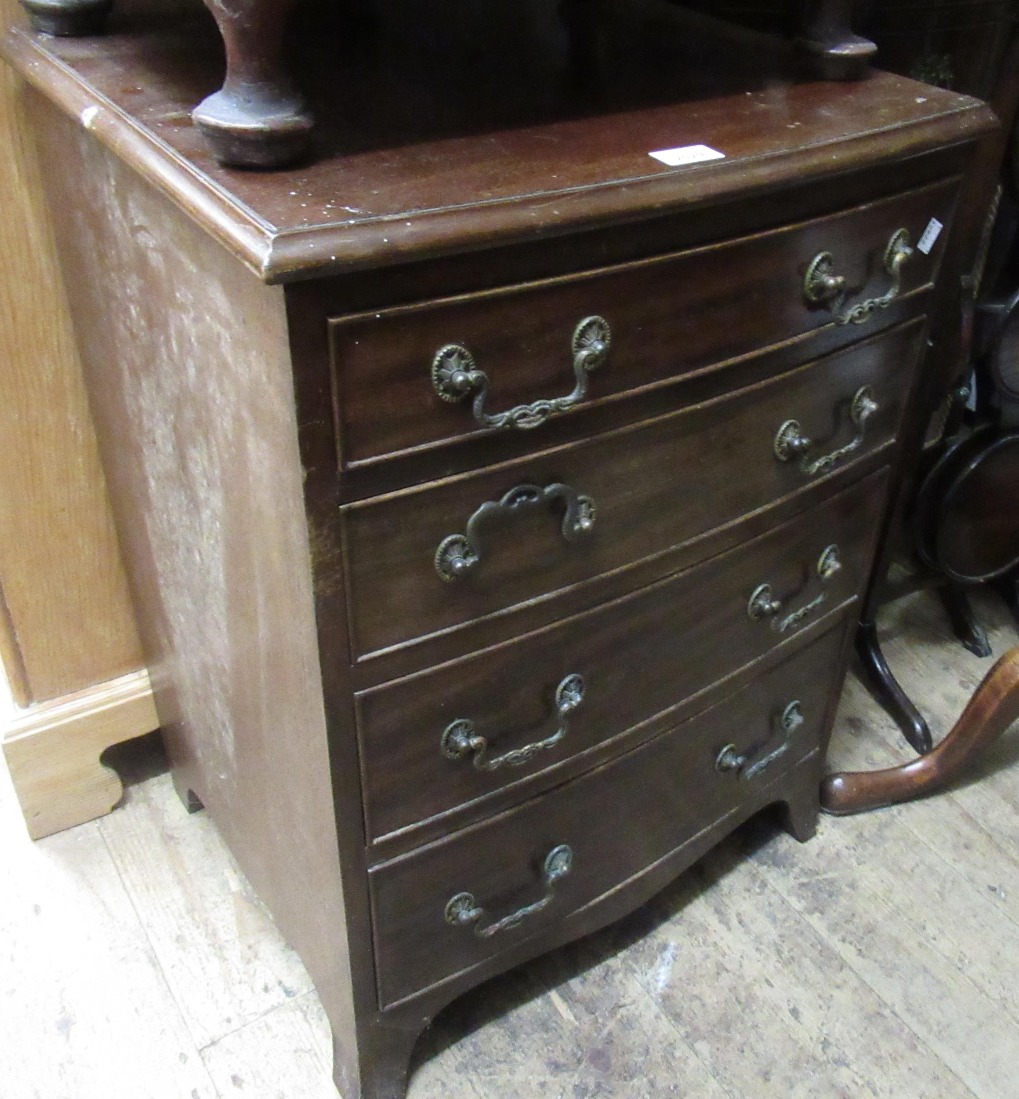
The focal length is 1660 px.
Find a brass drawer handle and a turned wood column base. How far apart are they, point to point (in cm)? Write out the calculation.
Brass drawer handle: pixel (522, 418), depth ≈ 112.2 cm
Turned wood column base: pixel (255, 128), depth ≈ 103.6 cm
Difference in the image plane ≈ 24.1 cm
Depth difference = 112.2 − 103.6 = 8.6 cm
Straight-line distance = √(difference in the image plane² + depth difference²) = √(24.1² + 8.6²) = 25.6 cm
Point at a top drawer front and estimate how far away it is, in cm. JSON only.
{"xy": [634, 312], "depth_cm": 115.5}
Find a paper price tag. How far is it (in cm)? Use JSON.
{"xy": [687, 155], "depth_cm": 115.7}
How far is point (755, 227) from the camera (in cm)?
119.6
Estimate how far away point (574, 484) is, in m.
1.204
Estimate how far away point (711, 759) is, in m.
1.530
